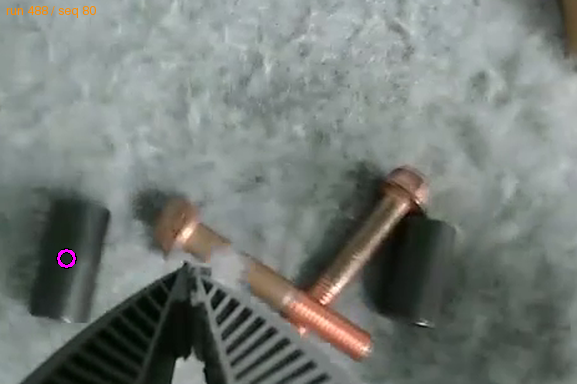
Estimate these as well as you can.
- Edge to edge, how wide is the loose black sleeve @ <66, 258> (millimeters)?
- 17 millimeters
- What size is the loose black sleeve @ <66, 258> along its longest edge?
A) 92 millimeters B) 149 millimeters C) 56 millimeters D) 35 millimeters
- D
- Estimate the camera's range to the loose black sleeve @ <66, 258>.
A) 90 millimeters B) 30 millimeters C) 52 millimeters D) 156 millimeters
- D
